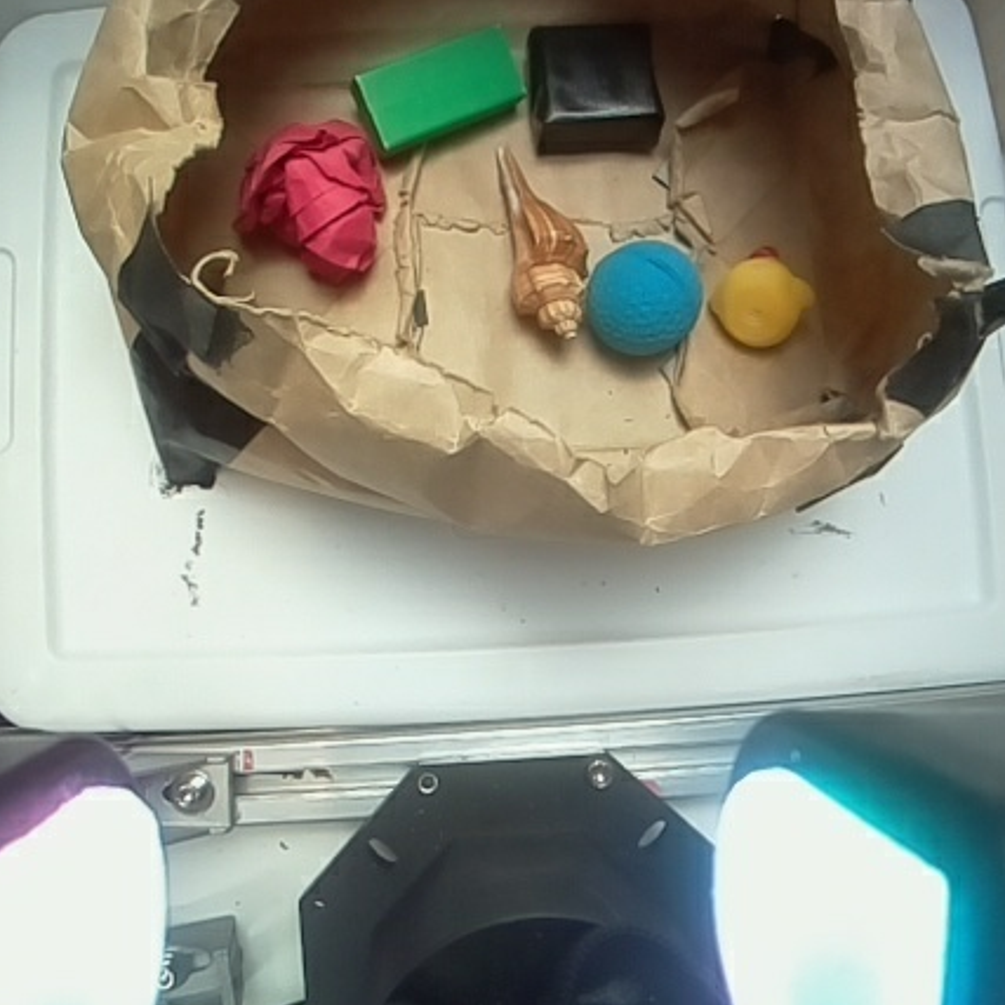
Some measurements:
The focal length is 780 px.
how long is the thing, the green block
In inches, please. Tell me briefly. Maybe 2.5 inches.
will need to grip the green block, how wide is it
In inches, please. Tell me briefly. 1.4 inches
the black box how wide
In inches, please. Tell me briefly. About 1.9 inches, judging by the image.
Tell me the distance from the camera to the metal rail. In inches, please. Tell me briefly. Looks like 11.1 inches.
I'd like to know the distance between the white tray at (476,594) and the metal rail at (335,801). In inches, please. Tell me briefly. 3.6 inches
